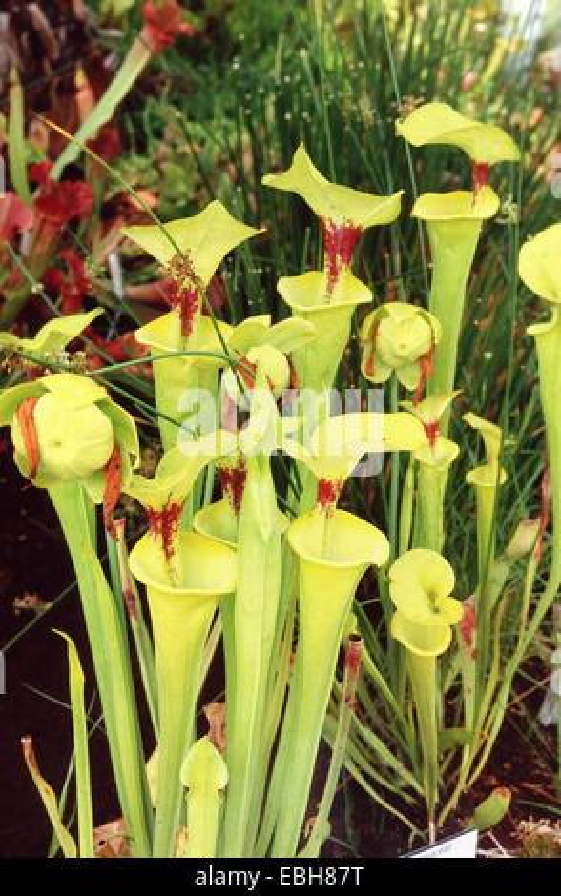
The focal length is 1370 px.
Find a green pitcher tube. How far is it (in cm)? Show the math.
Location: (321, 643)
Endpoints: (283, 856), (340, 513)
Apparent size = sqrt((340 - 283)^2 + (856 - 513)^2) = 348 px
True size ≈ 27.5 cm
Depth = focal length * true size / apparent size = 1370 * 27.5 / 348 = 108.3 cm
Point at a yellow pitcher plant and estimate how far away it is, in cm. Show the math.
Location: (453, 218)
Endpoints: (445, 431), (460, 115)
Apparent size = sqrt((460 - 445)^2 + (431 - 115)^2) = 316 px
True size ≈ 27.4 cm
Depth = focal length * true size / apparent size = 1370 * 27.4 / 316 = 118.8 cm
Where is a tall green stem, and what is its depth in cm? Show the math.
Location: (250, 647)
Endpoints: (235, 856), (266, 456)
Apparent size = sqrt((266 - 235)^2 + (856 - 456)^2) = 401 px
True size ≈ 31.1 cm
Depth = focal length * true size / apparent size = 1370 * 31.1 / 401 = 106.3 cm
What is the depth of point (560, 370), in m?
1.140
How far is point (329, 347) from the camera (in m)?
1.149
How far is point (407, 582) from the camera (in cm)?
117.1
